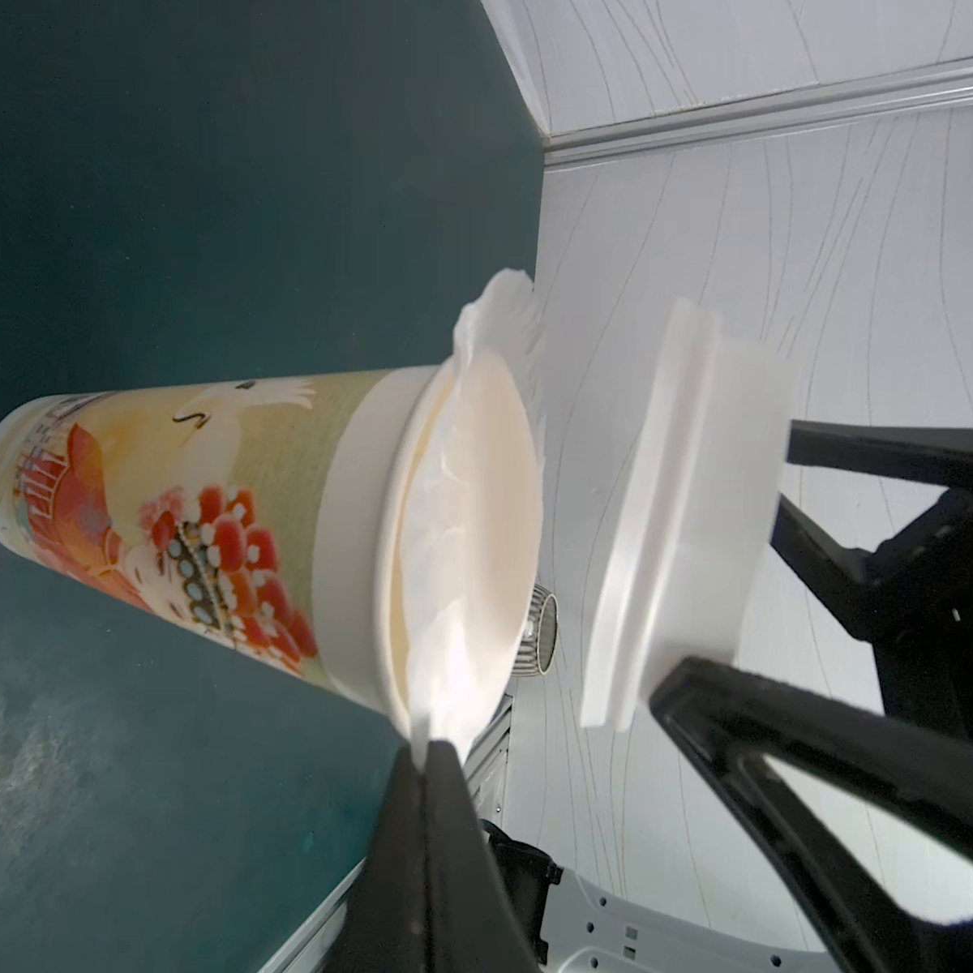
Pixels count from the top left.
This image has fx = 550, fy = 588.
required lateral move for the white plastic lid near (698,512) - Right
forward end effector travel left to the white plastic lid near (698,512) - 2 cm
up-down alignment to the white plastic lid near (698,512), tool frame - 4 cm up
